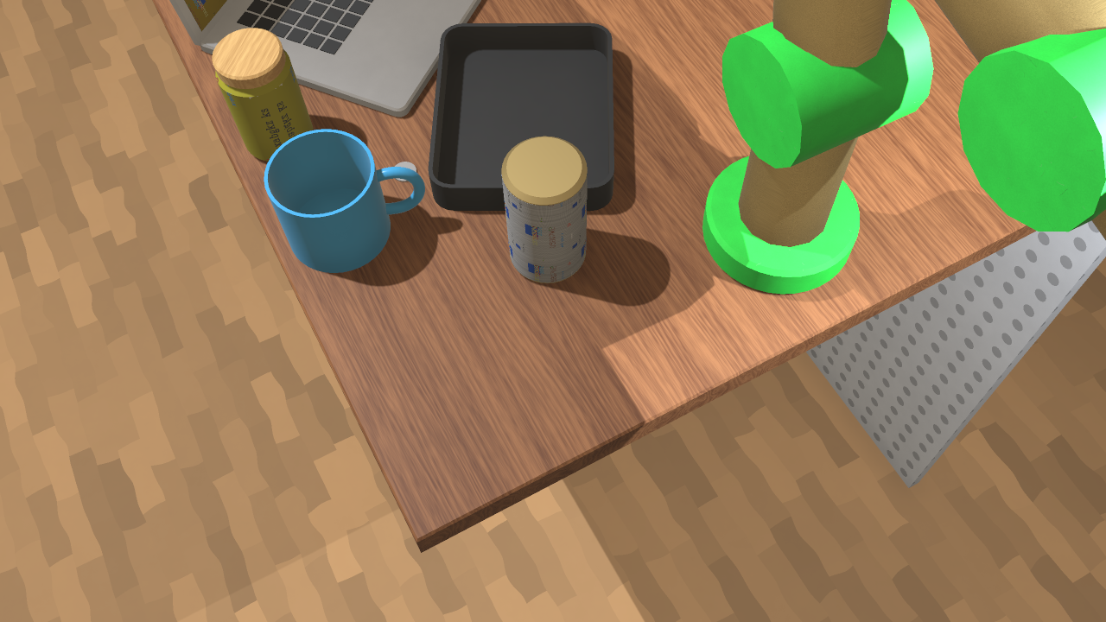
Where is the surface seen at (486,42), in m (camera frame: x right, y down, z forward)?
(-0.064, -0.261, 1.001)

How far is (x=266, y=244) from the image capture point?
194.9 centimetres

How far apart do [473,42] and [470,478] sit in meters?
0.44

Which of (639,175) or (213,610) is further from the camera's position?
(213,610)

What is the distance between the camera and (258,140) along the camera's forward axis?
3.005 feet

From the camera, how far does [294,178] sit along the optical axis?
0.89m

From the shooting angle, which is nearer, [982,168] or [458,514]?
[982,168]

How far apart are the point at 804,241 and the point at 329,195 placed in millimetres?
418

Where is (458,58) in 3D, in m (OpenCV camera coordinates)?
(-0.092, -0.247, 1.004)

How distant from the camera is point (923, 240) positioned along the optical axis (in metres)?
0.89

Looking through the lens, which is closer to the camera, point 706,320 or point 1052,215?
point 1052,215

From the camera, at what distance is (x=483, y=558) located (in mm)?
1643

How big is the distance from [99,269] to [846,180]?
149.9 centimetres

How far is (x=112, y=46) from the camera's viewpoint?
221.1cm

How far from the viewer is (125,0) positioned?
2.28 metres

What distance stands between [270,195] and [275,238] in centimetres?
8.7

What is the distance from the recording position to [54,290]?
1.91m
